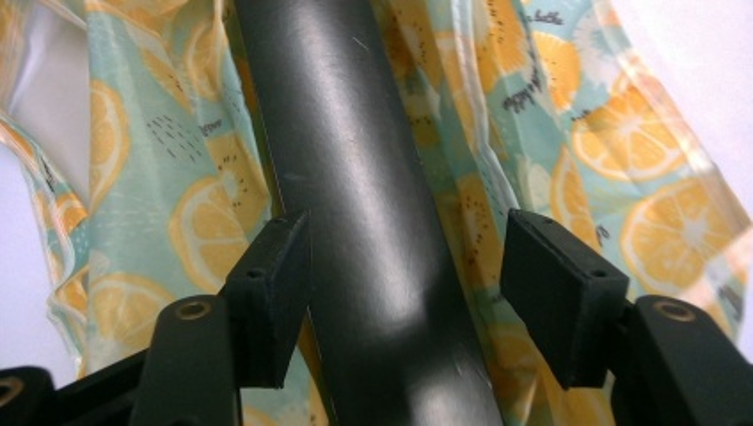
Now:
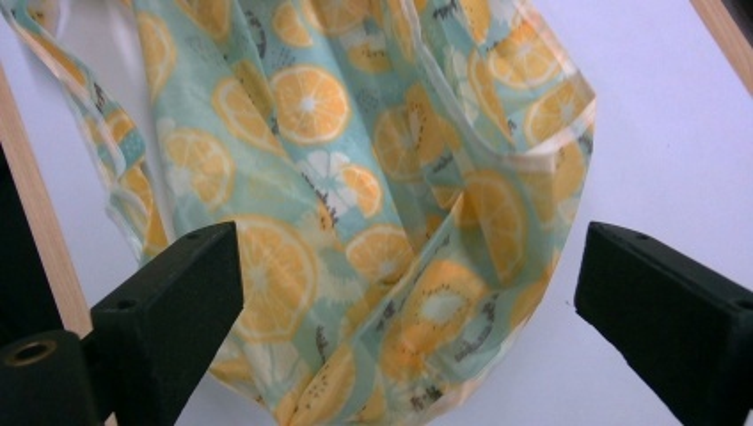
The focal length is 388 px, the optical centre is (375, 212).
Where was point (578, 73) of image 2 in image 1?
[715, 172]
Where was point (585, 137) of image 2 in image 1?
[730, 289]
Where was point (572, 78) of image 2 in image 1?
[706, 179]
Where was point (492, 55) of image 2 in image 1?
[580, 128]
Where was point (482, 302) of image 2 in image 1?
out of view
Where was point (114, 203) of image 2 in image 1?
[56, 313]
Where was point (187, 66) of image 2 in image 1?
[141, 166]
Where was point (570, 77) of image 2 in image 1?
[702, 175]
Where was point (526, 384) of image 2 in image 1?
out of view
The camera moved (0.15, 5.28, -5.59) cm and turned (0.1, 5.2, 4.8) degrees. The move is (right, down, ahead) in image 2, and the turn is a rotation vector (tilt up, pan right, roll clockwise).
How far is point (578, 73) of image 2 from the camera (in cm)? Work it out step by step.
Match in image 1: (715, 172)
Lens distortion: small
Corrected for the turn = (715, 172) rotated by (-0.1, -5.2, -4.8) degrees = (653, 151)
Parallax in y = 151 - 73 = 78 px
Pixels from centre = 151 - 212 = -61 px
Depth = (focal length * move down - pixels from centre * move ahead) / parallax = (388 * 5.28 - (-61) * (-5.59)) / 78 = (2048.64 - 340.99) / 78 = 1707.65 / 78 = 21.9 cm
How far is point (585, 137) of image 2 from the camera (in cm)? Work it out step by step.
Match in image 1: (730, 289)
Lens distortion: small
Corrected for the turn = (730, 289) rotated by (-0.1, -5.2, -4.8) degrees = (675, 258)
Parallax in y = 258 - 137 = 121 px
Pixels from centre = 258 - 212 = 46 px
Depth = (focal length * move down - pixels from centre * move ahead) / parallax = (388 * 5.28 - 46 * (-5.59)) / 121 = (2048.64 - (-257.14)) / 121 = 2305.78 / 121 = 19.1 cm
